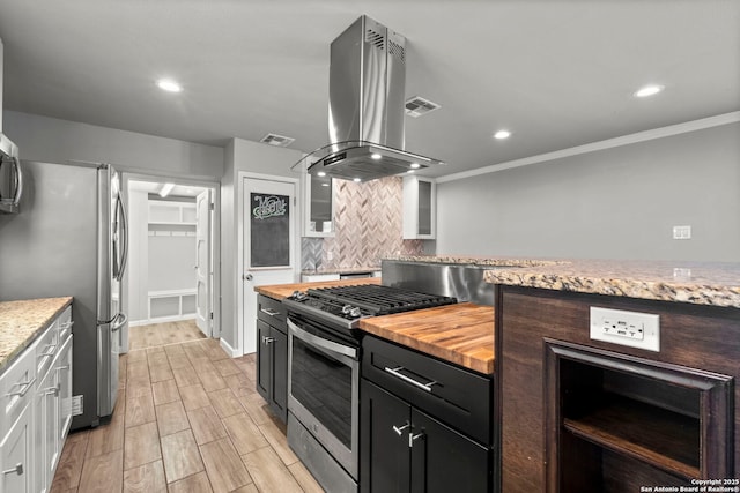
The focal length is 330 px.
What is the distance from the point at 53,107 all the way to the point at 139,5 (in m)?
2.11

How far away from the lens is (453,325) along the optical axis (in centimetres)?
135

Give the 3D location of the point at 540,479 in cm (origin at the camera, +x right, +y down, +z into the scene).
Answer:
(45, 61, 86)

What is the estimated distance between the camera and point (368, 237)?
5617mm

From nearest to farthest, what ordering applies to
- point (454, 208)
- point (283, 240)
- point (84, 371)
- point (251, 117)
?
1. point (84, 371)
2. point (251, 117)
3. point (283, 240)
4. point (454, 208)

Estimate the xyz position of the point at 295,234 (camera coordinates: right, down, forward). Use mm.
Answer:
(-990, -153, 4336)

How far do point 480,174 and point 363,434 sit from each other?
16.3ft

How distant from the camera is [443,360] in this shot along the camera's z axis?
1084 mm

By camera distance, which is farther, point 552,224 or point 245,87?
point 552,224

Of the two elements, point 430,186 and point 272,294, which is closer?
point 272,294

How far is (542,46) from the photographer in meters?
2.10

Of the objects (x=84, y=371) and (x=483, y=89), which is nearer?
(x=84, y=371)

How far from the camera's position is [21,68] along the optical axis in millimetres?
2330

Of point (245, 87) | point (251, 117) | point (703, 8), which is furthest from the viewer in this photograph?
point (251, 117)

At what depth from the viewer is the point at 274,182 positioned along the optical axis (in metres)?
4.13

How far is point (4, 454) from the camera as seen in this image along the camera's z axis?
104 centimetres

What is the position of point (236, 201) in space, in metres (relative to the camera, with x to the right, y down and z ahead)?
(-1.56, -0.53, 3.80)

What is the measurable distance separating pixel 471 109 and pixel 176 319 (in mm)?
5429

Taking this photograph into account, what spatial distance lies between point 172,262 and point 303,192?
2.85m

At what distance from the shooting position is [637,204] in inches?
149

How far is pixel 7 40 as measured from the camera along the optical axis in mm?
2004

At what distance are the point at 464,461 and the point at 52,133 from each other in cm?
449

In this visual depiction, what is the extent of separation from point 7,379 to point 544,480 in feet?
5.55
